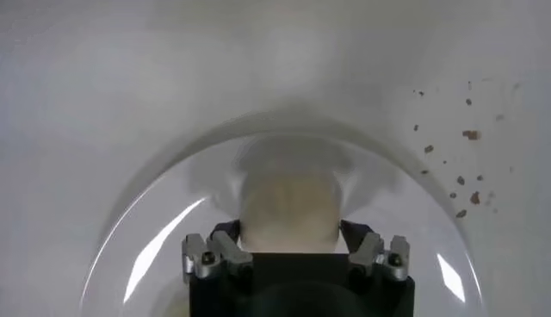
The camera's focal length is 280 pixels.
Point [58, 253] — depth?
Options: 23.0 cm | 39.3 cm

23.0 cm

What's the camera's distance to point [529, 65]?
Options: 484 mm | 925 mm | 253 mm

253 mm

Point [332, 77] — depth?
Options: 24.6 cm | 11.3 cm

24.6 cm

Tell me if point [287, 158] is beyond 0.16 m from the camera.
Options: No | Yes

Yes

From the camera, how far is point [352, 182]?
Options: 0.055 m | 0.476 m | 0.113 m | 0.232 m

0.232 m

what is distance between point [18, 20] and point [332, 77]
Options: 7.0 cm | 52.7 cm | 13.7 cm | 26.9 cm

26.9 cm

